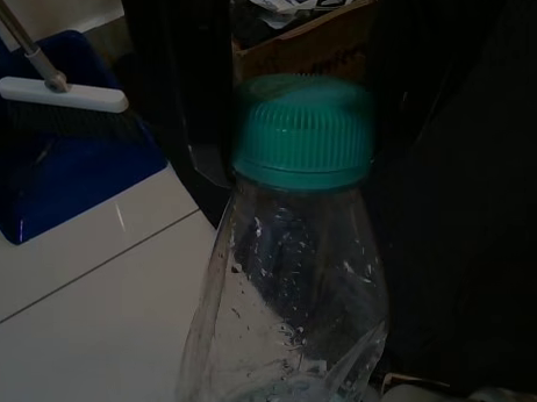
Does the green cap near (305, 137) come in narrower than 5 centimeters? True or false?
True

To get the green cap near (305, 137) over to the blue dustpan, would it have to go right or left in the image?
Left

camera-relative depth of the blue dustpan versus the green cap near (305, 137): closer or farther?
Farther

